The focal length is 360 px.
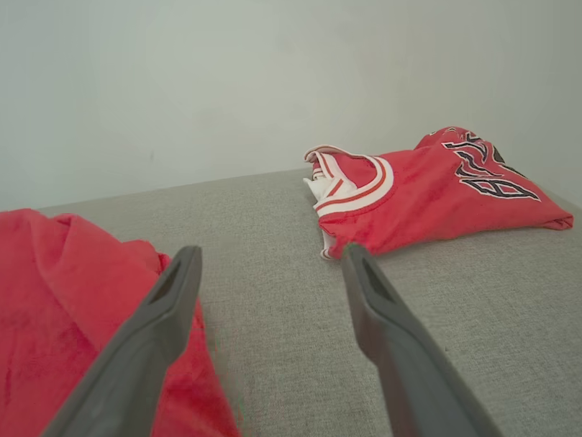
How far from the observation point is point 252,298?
23.8cm

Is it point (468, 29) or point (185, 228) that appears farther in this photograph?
point (468, 29)

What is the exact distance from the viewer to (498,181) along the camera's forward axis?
0.31m

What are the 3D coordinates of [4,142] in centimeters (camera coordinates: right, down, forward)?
(-46.0, -12.2, 54.8)

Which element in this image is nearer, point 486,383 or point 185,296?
point 185,296

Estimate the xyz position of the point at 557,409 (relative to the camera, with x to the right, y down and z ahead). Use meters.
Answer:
(0.131, 0.093, 0.161)

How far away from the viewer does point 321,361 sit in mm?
194

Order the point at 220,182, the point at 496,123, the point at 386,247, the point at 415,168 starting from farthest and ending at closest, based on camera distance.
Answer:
1. the point at 496,123
2. the point at 220,182
3. the point at 415,168
4. the point at 386,247

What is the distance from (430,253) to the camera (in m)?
0.27

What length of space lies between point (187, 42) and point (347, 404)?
1.743ft

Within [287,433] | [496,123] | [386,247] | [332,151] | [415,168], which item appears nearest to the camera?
[287,433]

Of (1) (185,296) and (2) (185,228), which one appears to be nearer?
(1) (185,296)

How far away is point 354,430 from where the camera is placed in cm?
16.1

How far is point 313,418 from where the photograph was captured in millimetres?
168

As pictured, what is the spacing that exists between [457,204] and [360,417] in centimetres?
18.4

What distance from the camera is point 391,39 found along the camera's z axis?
55.6 centimetres

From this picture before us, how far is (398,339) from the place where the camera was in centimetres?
7.4

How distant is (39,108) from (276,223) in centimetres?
46.5

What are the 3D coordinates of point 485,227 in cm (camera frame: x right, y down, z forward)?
(15.7, 0.7, 28.1)

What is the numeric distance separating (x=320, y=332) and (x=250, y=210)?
0.17 m

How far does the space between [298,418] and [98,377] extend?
133 millimetres

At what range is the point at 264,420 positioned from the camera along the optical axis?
168mm

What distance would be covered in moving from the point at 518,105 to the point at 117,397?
0.75 metres
